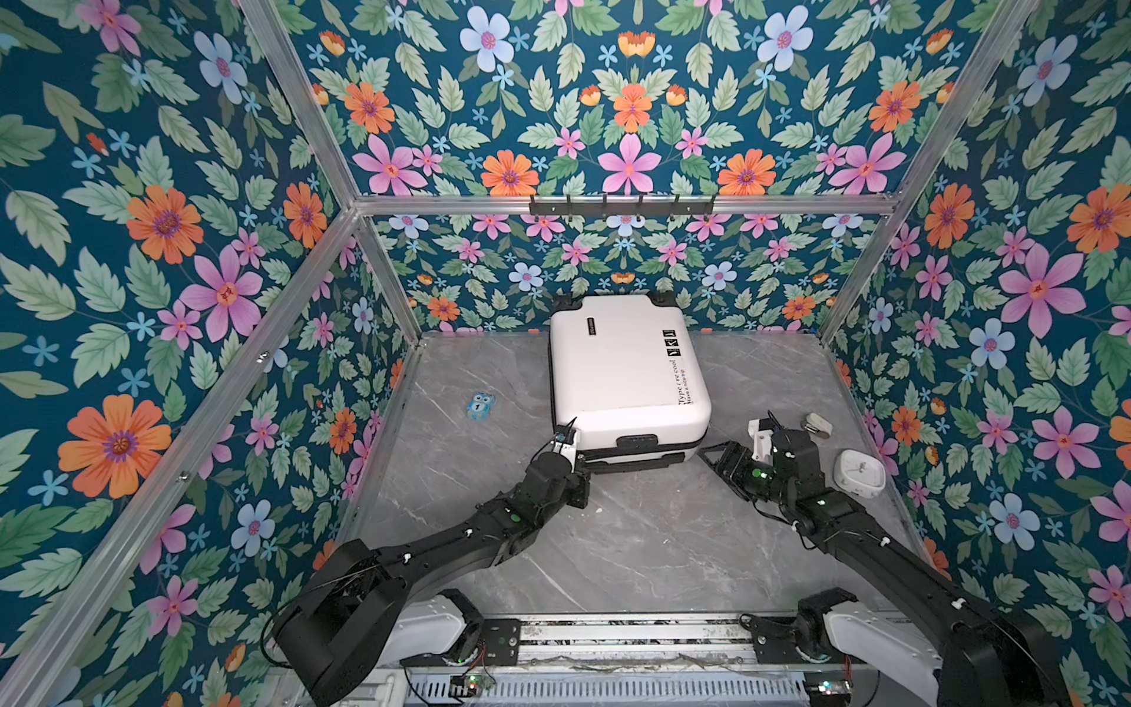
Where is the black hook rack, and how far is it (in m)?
(568, 208), 0.929 m
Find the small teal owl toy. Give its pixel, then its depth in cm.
(480, 406), 104.9 cm
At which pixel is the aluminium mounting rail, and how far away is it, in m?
(543, 640), 0.765 m
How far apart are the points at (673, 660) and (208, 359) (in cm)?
86.8
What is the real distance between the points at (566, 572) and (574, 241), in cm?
73.3
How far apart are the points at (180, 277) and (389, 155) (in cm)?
44.7
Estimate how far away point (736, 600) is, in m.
0.801
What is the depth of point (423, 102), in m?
0.797
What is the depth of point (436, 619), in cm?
58.8
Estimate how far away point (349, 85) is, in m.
0.777
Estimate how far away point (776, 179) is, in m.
0.920
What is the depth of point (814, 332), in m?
1.241
